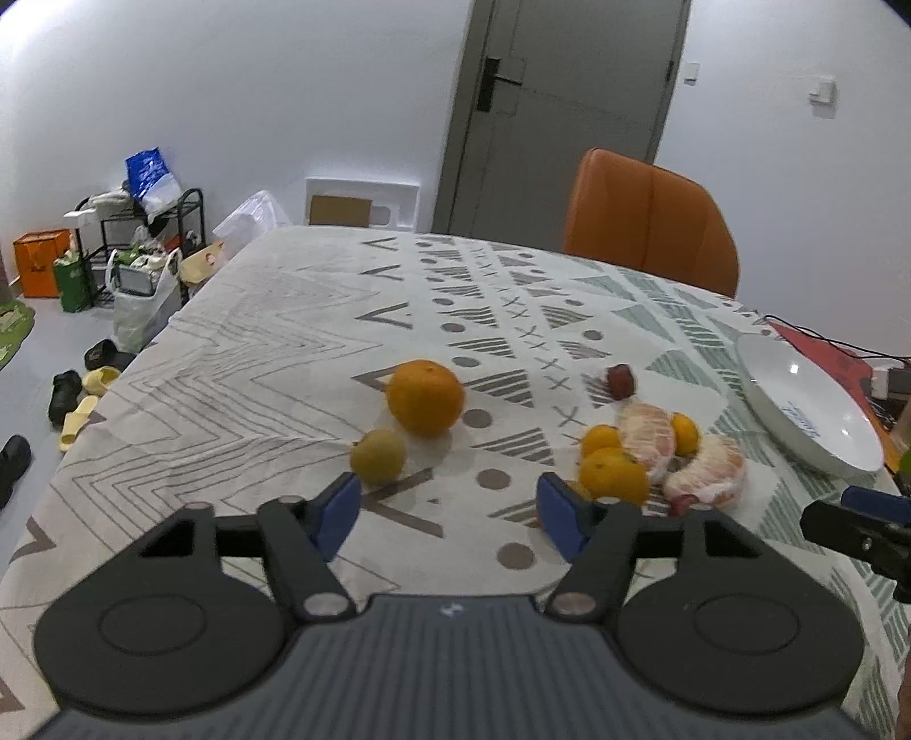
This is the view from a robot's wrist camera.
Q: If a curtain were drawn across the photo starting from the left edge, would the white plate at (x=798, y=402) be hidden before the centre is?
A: no
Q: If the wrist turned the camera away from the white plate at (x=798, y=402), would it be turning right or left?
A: left
